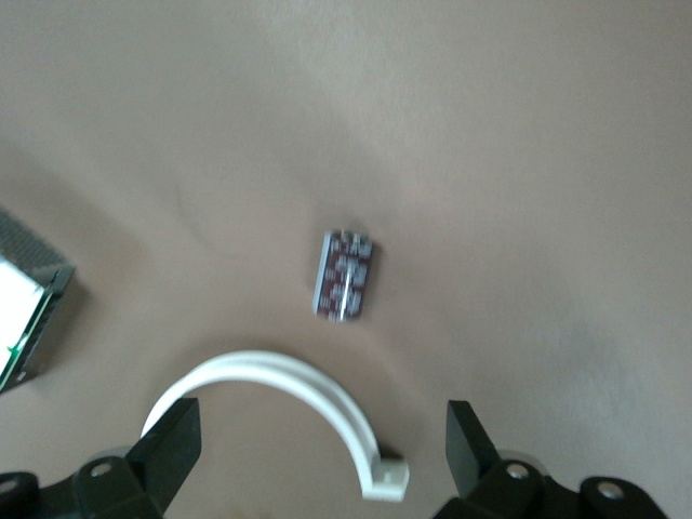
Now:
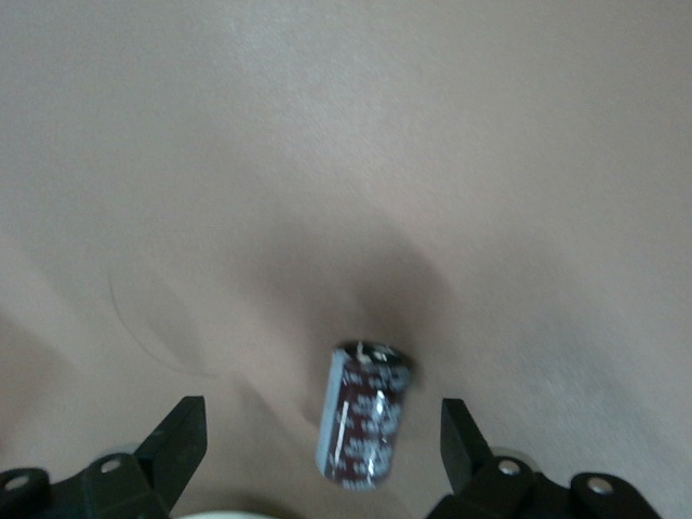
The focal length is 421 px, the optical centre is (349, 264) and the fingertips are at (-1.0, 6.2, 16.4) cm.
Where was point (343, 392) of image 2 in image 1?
[329, 257]
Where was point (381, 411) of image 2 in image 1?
[353, 268]
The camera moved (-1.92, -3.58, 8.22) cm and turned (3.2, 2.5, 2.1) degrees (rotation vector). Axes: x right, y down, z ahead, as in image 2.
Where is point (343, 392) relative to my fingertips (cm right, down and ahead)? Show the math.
Same point in image 1: (329, 257)
Lens distortion: small
With the camera's turn undone = (329, 257) rotated by (-3.2, -2.5, -2.1) degrees = (311, 282)
Parallax in y = 282 - 392 = -110 px
Pixels from centre = 282 - 264 = 18 px
Depth = (focal length * move down - pixels from centre * move ahead) / parallax = (421 * (-3.58) - 18 * 8.22) / (-110) = (-1507.18 - 147.96) / (-110) = -1655.14 / (-110) = 15.0 cm
Right of the camera = (x - centre x) * depth / focal length = (343 - 349) * 15.0 / 421 = -0.2 cm
Down from the camera = (y - centre y) * depth / focal length = (392 - 264) * 15.0 / 421 = 4.6 cm
Offset = (right, down, depth) - fingertips = (-0.2, 4.6, 15.0) - (-1.0, 6.2, 16.4) = (0.8, -1.6, -1.4) cm
Is that point where the fingertips would close? maybe
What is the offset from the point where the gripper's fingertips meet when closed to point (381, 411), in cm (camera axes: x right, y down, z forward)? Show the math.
Same point in image 1: (353, 268)
Lens distortion: small
With the camera's turn undone = (353, 268) rotated by (-3.2, -2.5, -2.1) degrees = (335, 292)
Parallax in y = 292 - 411 = -119 px
Pixels from centre = 292 - 264 = 28 px
Depth = (focal length * move down - pixels from centre * move ahead) / parallax = (421 * (-3.58) - 28 * 8.22) / (-119) = (-1507.18 - 230.16) / (-119) = -1737.34 / (-119) = 14.6 cm
Right of the camera = (x - centre x) * depth / focal length = (381 - 349) * 14.6 / 421 = 1.1 cm
Down from the camera = (y - centre y) * depth / focal length = (411 - 264) * 14.6 / 421 = 5.1 cm
Offset = (right, down, depth) - fingertips = (1.1, 5.1, 14.6) - (-1.0, 6.2, 16.4) = (2.1, -1.1, -1.8) cm
Is that point where the fingertips would close? maybe
